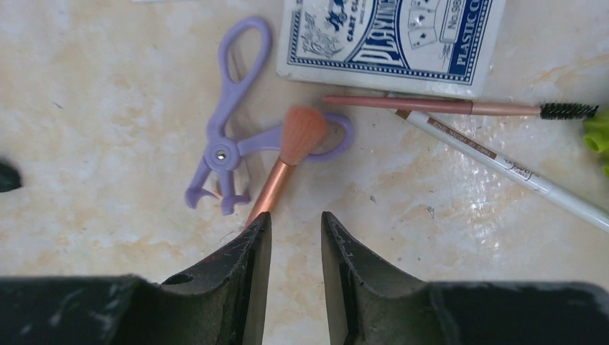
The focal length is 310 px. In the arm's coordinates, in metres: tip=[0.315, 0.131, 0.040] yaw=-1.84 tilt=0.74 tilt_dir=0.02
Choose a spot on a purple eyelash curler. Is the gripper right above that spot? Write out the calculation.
Purple eyelash curler: pixel (221, 156)
Going straight down, the gripper lands at: (309, 203)
Error right in the picture: about -0.043 m
Error up in the picture: about 0.028 m
Picture right, in the arm's axes = (cos(yaw), sin(yaw)) = (cos(-1.84), sin(-1.84)) = (-0.266, -0.964)
Picture up, in the arm's axes = (-sin(yaw), cos(yaw)) = (0.964, -0.266)
Move = error right * picture right + error up * picture up = -0.043 * (-0.266, -0.964) + 0.028 * (0.964, -0.266) = (0.038, 0.034) m
New position = tip + move = (0.315, 0.131) + (0.038, 0.034) = (0.353, 0.165) m
Distance to move = sqrt(0.038^2 + 0.034^2) = 0.051 m
Lined up (within 0.02 m)? 0.051 >= 0.02, so no
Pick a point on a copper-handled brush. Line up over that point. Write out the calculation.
Copper-handled brush: pixel (286, 164)
Going straight down, the gripper lands at: (309, 203)
Error right in the picture: about -0.008 m
Error up in the picture: about 0.025 m
Picture right, in the arm's axes = (cos(yaw), sin(yaw)) = (cos(-1.84), sin(-1.84)) = (-0.266, -0.964)
Picture up, in the arm's axes = (-sin(yaw), cos(yaw)) = (0.964, -0.266)
Move = error right * picture right + error up * picture up = -0.008 * (-0.266, -0.964) + 0.025 * (0.964, -0.266) = (0.026, 0.001) m
New position = tip + move = (0.315, 0.131) + (0.026, 0.001) = (0.341, 0.132) m
Distance to move = sqrt(0.026^2 + 0.001^2) = 0.026 m
Lined up already (within 0.02 m)? 0.026 >= 0.02, so no
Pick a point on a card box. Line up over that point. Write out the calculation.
Card box: pixel (388, 37)
Going straight down, the gripper lands at: (309, 203)
Error right in the picture: about 0.039 m
Error up in the picture: about 0.081 m
Picture right, in the arm's axes = (cos(yaw), sin(yaw)) = (cos(-1.84), sin(-1.84)) = (-0.266, -0.964)
Picture up, in the arm's axes = (-sin(yaw), cos(yaw)) = (0.964, -0.266)
Move = error right * picture right + error up * picture up = 0.039 * (-0.266, -0.964) + 0.081 * (0.964, -0.266) = (0.068, -0.059) m
New position = tip + move = (0.315, 0.131) + (0.068, -0.059) = (0.383, 0.072) m
Distance to move = sqrt(0.068^2 + (-0.059)^2) = 0.090 m
Lined up already (within 0.02 m)? 0.090 >= 0.02, so no
